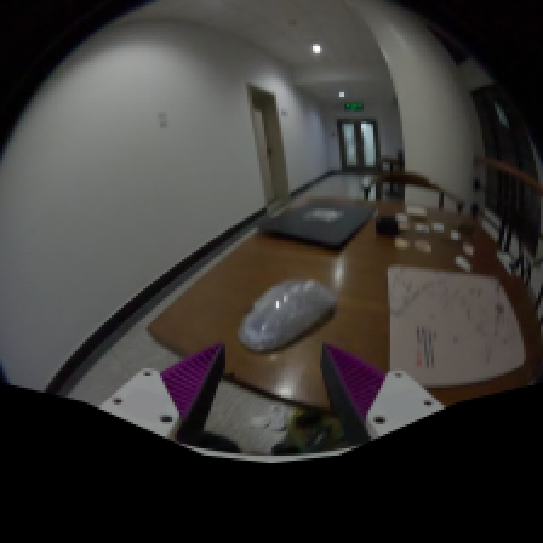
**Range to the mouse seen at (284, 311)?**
22.8 centimeters, roughly.

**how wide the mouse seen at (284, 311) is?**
That'd be about 6.5 centimeters.

